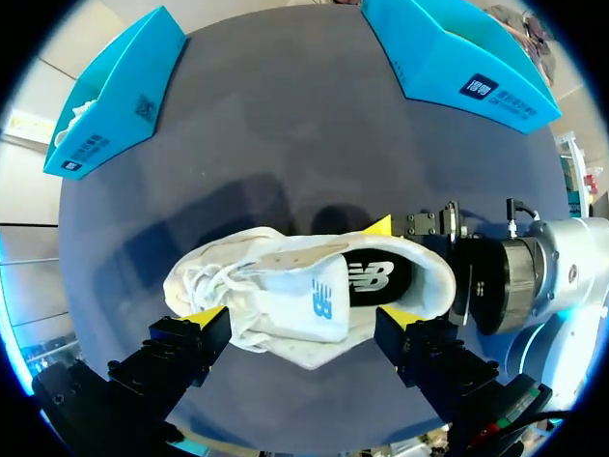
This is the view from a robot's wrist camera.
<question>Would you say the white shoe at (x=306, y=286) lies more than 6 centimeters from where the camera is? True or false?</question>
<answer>True</answer>
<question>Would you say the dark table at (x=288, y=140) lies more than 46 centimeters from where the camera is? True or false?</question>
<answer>False</answer>
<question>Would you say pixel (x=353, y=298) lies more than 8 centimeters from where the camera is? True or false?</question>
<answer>True</answer>
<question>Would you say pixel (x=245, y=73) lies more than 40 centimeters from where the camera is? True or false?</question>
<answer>False</answer>
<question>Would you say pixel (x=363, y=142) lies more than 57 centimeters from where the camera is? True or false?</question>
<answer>False</answer>
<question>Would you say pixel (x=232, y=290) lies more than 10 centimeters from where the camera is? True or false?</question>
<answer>True</answer>
